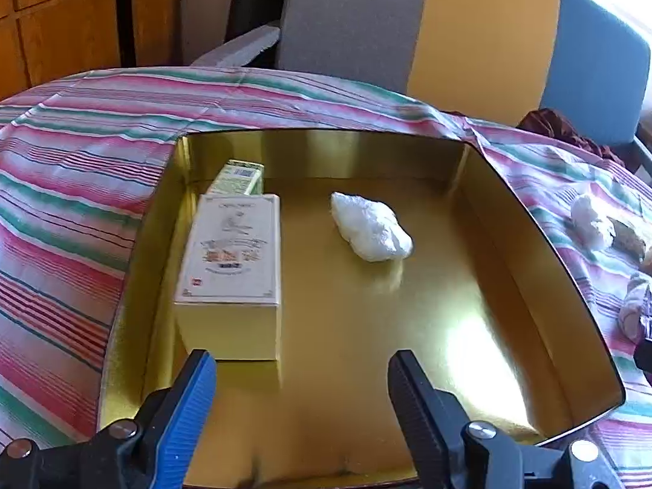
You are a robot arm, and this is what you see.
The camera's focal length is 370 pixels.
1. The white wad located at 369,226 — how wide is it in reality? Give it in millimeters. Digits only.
42
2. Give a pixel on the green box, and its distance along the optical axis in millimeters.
240,176, 290 millimeters
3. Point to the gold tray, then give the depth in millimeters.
539,259, 235 millimeters
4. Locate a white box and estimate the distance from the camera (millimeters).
230,259, 196 millimeters
